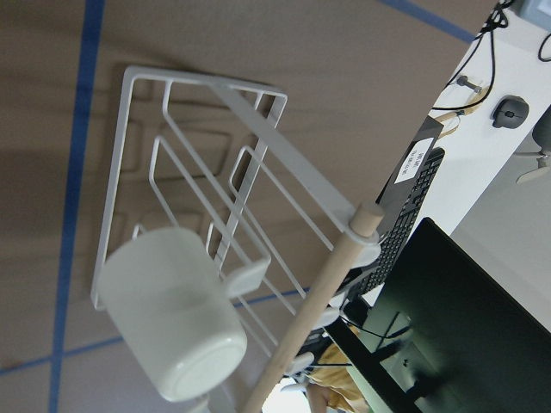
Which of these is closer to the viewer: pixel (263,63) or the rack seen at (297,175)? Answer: the rack seen at (297,175)
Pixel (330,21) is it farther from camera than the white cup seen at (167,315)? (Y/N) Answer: Y
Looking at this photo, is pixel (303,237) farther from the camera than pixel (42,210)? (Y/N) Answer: Y
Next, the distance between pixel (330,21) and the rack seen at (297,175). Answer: about 171 millimetres
